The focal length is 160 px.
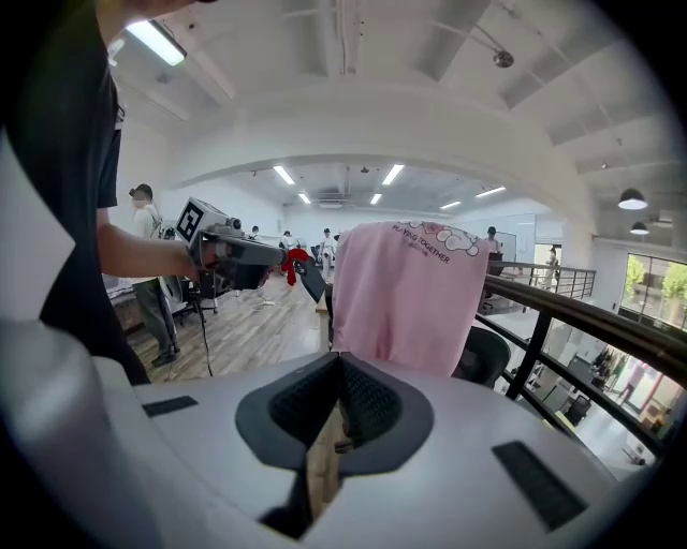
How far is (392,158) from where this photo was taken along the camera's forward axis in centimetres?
166.3

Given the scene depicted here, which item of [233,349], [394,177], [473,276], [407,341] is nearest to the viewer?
[473,276]

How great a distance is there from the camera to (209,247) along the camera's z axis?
20.2 centimetres

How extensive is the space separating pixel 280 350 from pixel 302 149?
2335 millimetres

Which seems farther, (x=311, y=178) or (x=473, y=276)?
(x=311, y=178)

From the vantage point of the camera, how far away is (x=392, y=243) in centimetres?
22.1

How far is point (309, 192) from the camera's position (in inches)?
176.92

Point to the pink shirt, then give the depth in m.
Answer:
(410, 295), 0.200 m

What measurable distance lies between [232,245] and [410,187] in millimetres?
4902

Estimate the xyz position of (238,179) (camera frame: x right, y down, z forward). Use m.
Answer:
(-2.445, -2.240, 3.112)

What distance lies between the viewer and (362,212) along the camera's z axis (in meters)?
4.709

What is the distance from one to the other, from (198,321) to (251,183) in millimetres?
3441

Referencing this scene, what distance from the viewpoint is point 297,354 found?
1.631m

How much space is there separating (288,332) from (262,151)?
2341mm

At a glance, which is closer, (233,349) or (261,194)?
(233,349)

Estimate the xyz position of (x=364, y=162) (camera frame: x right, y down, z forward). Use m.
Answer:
(0.272, -1.424, 1.807)

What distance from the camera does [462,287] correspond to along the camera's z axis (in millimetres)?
170

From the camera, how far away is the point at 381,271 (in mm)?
223
